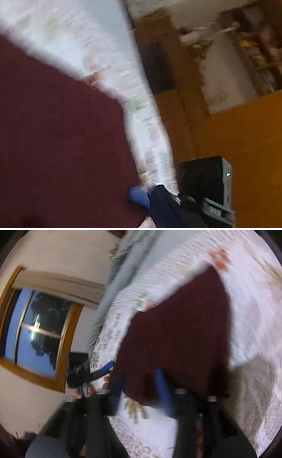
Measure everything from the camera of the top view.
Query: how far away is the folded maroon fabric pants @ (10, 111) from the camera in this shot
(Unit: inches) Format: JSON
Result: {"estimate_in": 6.5}
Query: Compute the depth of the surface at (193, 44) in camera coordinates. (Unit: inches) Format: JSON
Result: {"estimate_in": 107.3}
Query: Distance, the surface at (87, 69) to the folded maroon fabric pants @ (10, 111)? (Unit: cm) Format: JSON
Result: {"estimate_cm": 28.5}
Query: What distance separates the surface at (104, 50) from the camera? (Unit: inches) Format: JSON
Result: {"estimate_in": 23.5}
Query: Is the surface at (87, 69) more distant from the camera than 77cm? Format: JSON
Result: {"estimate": false}
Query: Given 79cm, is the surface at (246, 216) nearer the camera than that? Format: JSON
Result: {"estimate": false}
